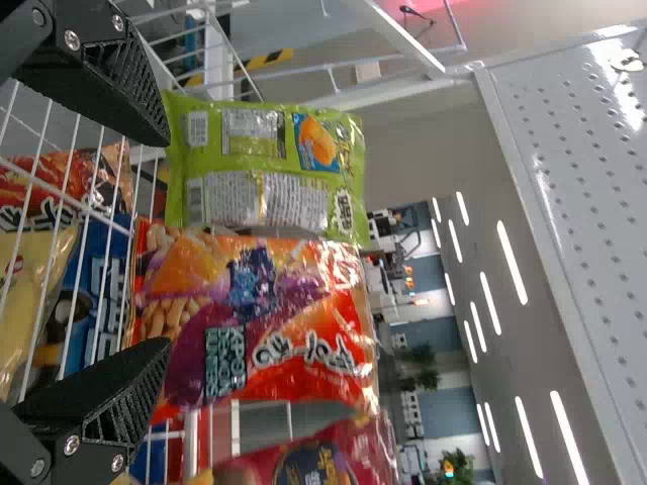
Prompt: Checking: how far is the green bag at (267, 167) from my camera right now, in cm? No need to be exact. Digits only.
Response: 40

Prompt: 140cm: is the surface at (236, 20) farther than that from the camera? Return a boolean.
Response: true

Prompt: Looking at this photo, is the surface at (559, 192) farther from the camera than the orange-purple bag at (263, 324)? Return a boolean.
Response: true

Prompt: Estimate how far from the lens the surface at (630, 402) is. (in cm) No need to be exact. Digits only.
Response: 30

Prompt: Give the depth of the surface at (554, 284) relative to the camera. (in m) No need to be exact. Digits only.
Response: 0.35

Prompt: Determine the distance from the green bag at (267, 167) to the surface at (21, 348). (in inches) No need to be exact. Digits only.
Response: 10

